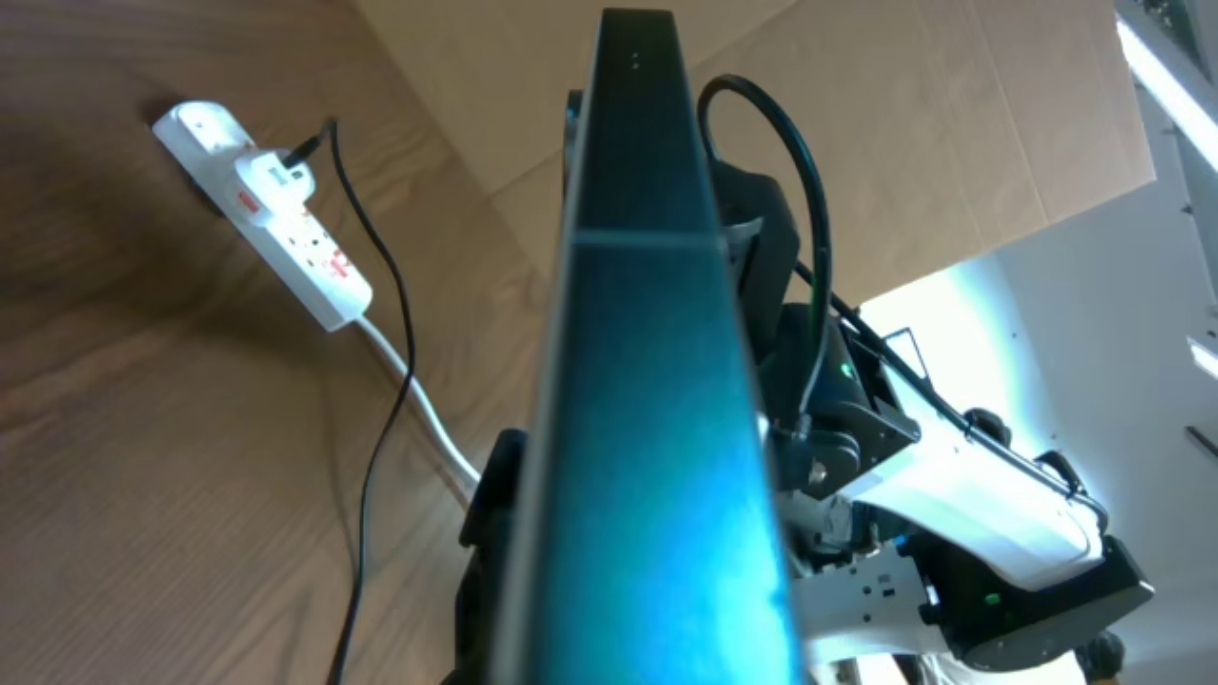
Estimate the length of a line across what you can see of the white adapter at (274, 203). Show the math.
Actual size ~ 7.3 cm
Opposite edges: (242, 232), (311, 172)
Apparent size = sqrt((311 - 242)**2 + (232 - 172)**2) = 91 px
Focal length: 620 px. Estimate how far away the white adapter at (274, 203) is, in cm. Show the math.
Distance from the camera = focal length * actual size / apparent size = 620 * 7.3 / 91 = 49.7 cm
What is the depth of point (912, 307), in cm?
356.9
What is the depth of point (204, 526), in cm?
38.1
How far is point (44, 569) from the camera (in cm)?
30.7
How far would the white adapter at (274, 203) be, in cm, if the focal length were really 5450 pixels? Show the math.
Distance from the camera = focal length * actual size / apparent size = 5450 * 7.3 / 91 = 437.2 cm
